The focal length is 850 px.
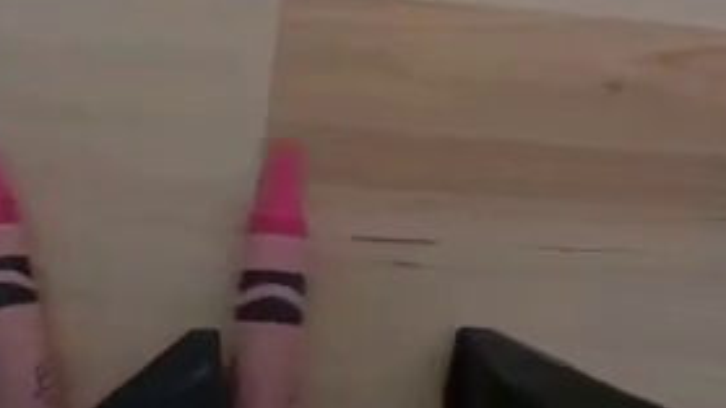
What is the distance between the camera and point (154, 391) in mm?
80

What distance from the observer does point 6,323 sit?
0.098m

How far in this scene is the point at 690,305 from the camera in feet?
0.376

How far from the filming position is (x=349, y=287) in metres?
0.111

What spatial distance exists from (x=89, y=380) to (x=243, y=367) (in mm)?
21

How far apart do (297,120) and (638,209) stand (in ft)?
0.153

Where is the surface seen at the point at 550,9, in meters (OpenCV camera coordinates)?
(0.025, -0.027, 0.118)

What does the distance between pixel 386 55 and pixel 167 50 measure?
0.030 metres

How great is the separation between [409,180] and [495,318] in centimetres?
2.1

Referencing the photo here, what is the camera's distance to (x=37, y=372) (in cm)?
9.9

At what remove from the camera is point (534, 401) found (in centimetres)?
8.2

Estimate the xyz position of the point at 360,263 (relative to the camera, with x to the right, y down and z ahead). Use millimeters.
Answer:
(-1, 8, 111)

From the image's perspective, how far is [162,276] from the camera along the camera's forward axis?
108mm

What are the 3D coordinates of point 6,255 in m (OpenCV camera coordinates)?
(-0.044, 0.006, 0.100)

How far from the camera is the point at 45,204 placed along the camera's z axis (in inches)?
4.24

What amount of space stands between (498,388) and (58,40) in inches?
2.85

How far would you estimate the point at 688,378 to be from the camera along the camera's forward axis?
0.372 ft

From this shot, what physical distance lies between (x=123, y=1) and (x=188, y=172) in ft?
0.084
